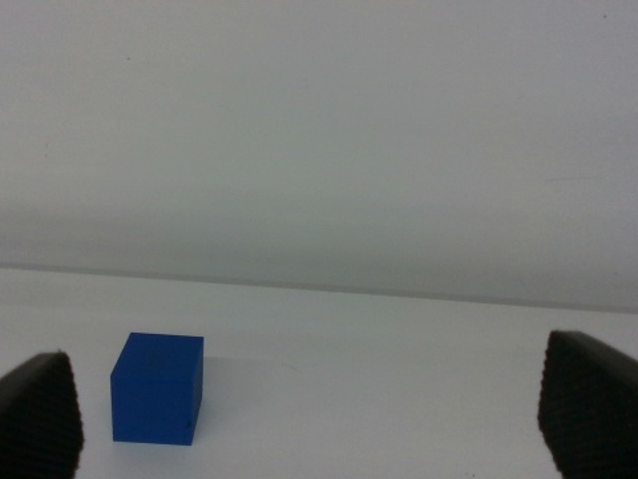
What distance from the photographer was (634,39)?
591 millimetres

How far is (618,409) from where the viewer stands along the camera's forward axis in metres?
0.096

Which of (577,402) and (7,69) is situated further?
(7,69)

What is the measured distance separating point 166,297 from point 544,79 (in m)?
0.421

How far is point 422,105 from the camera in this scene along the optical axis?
602 millimetres

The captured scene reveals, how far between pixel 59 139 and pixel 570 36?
1.659 ft

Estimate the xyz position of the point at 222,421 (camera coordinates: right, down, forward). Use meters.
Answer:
(-0.066, 0.124, 0.407)

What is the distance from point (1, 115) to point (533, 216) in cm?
55.5

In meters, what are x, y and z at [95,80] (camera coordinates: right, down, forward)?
(-0.217, -0.154, 0.571)

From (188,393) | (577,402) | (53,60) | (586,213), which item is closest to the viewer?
(577,402)

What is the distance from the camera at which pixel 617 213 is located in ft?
2.168

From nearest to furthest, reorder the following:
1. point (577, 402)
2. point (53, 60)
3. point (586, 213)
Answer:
point (577, 402) → point (53, 60) → point (586, 213)

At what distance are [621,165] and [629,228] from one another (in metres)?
0.073

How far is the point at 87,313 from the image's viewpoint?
0.522 m

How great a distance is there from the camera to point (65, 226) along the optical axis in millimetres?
626

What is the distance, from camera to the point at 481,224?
0.656 metres

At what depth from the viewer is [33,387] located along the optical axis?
0.101 meters

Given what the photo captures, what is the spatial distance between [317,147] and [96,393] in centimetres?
32.1

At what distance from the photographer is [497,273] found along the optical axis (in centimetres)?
68.0

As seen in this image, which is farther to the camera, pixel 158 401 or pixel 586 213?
pixel 586 213

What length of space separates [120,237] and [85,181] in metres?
0.069

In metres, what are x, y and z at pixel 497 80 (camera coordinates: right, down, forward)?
(0.173, -0.154, 0.597)

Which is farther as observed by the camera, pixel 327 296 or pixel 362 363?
pixel 327 296
